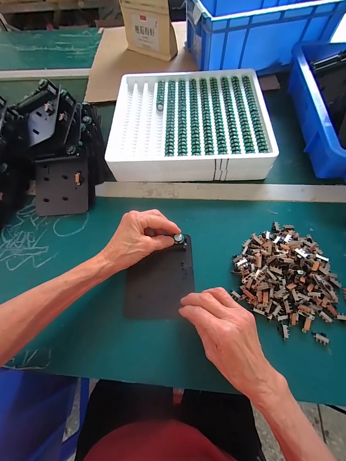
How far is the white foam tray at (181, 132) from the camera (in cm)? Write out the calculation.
Edges: (105, 152), (278, 146)
Actual size ≈ 39.1 cm
Size in pixels = √((278 − 105)² + (152 − 146)²) = 173 px
Focal length ≈ 190 px
Distance = focal length × actual size ÷ size in pixels = 190 × 39.1 ÷ 173 = 42.9 cm
